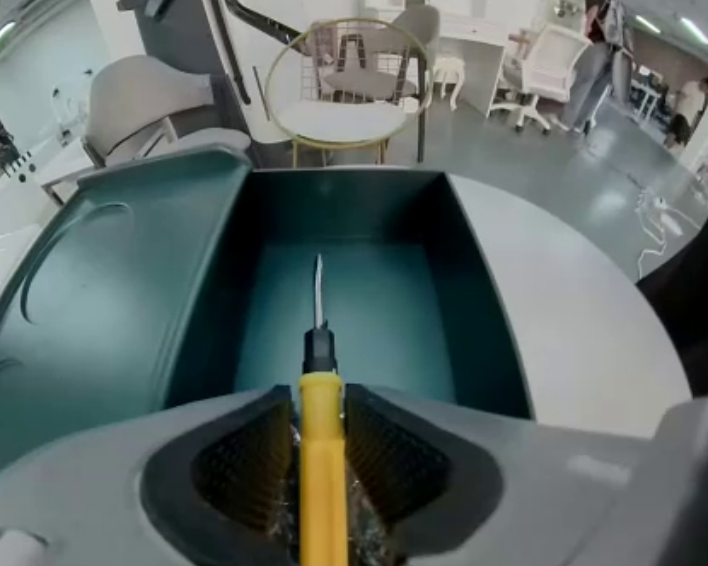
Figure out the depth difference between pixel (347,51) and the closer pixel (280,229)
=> ~89.0 cm.
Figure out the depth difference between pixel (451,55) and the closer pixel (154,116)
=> ~88.2 cm.
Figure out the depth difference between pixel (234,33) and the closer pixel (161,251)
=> ~53.2 cm.
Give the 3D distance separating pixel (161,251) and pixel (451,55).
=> ~245.9 cm.
